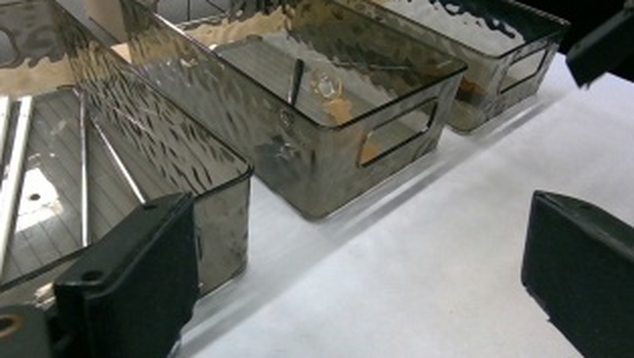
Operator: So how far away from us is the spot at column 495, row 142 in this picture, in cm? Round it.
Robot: Roughly 39 cm
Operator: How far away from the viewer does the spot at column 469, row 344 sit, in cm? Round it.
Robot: Roughly 24 cm
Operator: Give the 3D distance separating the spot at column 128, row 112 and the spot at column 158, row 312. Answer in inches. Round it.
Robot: Roughly 10 in
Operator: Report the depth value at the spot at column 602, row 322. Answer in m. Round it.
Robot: Roughly 0.07 m
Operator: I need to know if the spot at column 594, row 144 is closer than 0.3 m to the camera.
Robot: No
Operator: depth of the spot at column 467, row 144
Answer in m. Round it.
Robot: Roughly 0.38 m
